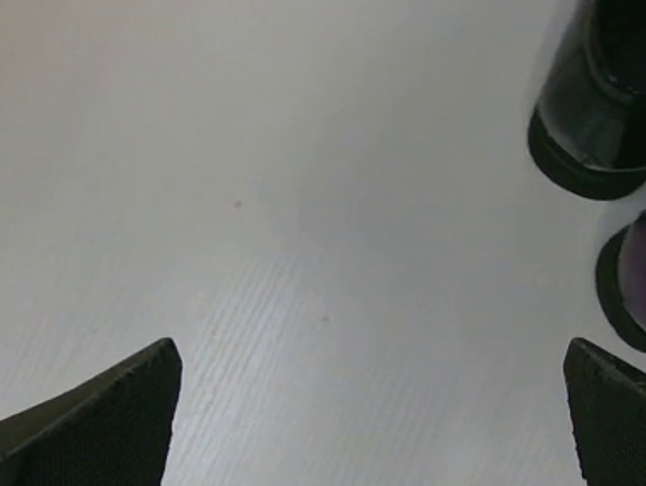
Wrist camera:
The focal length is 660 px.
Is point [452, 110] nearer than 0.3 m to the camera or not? No.
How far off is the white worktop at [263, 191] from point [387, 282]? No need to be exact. Around 0.09 m, point to point.
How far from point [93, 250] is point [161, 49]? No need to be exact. Straight line: 0.13 m.
